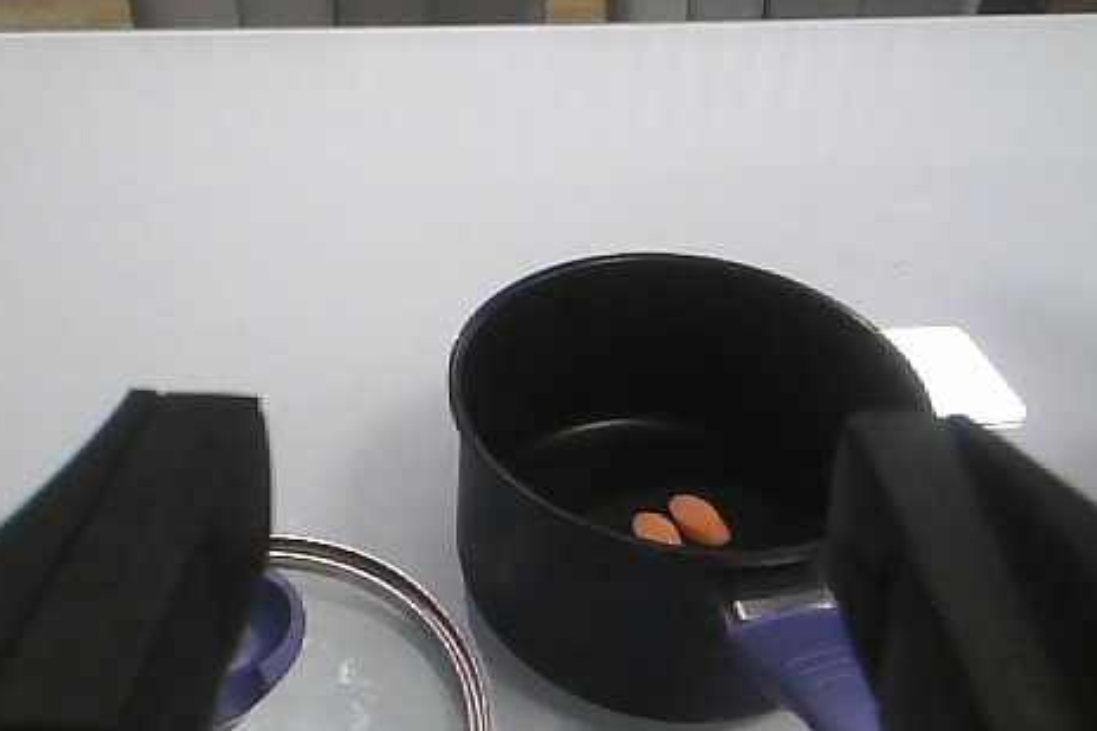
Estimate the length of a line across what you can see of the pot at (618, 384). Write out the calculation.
Real size ≈ 17.1 cm
Opposite edges: (657, 718), (703, 259)
Apparent size = √((703 - 657)² + (718 - 259)²) = 461 px
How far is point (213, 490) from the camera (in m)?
0.090
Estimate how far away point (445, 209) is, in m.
0.682
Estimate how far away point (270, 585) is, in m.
0.360
